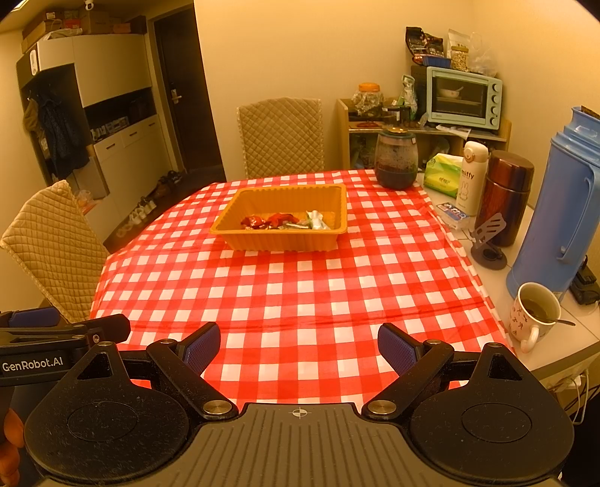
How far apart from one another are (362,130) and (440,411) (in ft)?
4.269

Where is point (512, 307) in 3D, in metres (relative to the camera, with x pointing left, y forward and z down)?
(-0.340, 0.348, 0.078)

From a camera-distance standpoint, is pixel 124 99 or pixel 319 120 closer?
pixel 319 120

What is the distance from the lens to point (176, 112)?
2882 mm

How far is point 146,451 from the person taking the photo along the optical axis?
1.50 inches

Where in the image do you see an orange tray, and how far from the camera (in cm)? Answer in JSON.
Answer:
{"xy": [263, 242], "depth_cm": 56.7}

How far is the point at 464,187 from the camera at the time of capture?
600 millimetres

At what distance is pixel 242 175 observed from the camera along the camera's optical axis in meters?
1.735

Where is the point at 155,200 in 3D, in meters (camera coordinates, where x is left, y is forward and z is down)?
(1.583, 2.759, -0.637)

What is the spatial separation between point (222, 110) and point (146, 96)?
1952 millimetres

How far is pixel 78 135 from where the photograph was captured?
1.627m

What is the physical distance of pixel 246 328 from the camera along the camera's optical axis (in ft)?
1.430

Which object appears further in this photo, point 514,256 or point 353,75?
point 353,75

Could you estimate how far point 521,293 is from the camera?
342mm

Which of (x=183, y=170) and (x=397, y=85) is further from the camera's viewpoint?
(x=183, y=170)

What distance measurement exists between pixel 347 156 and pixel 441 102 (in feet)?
1.916

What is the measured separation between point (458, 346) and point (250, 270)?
1.309 ft

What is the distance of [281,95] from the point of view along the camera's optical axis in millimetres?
1412
